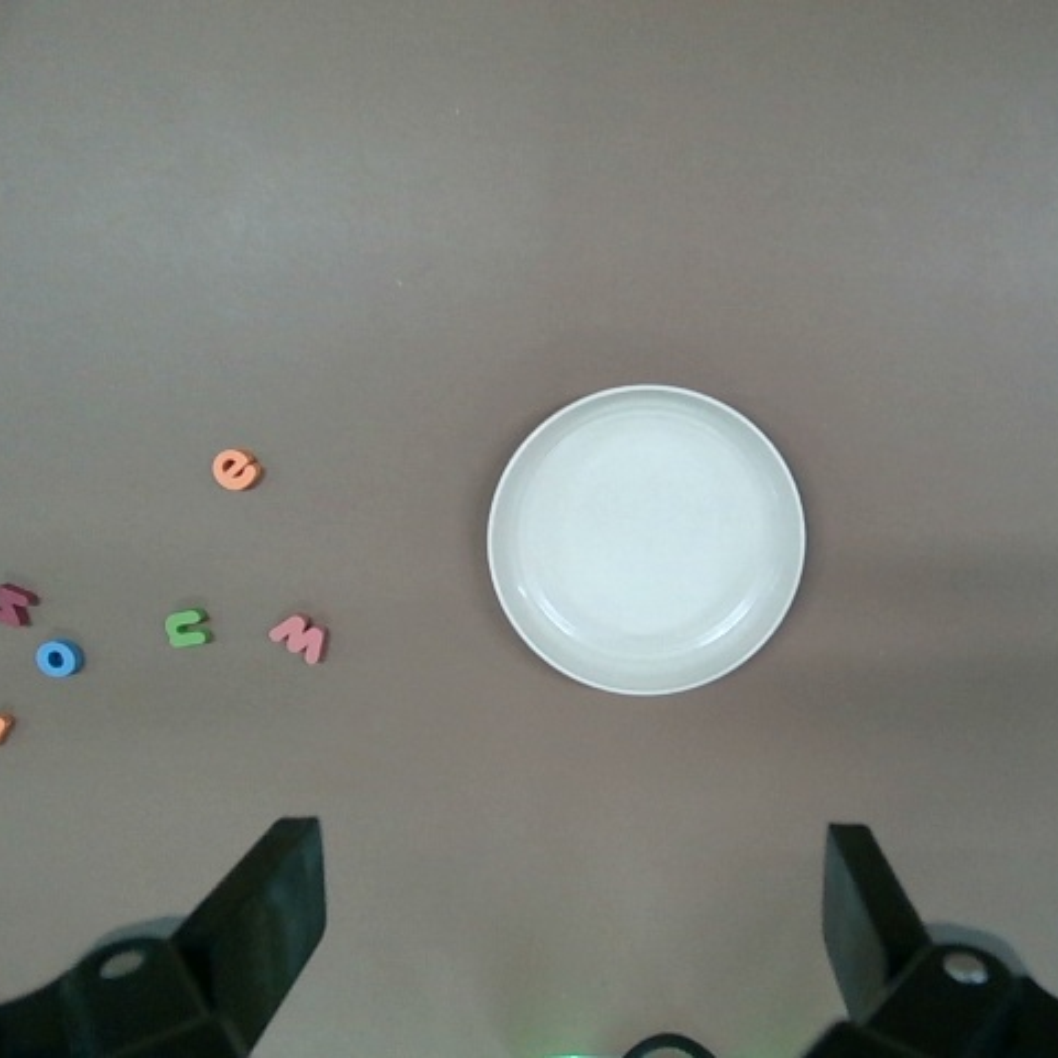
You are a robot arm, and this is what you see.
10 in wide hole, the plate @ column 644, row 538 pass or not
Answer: yep
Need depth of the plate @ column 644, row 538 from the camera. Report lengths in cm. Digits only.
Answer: 55.5
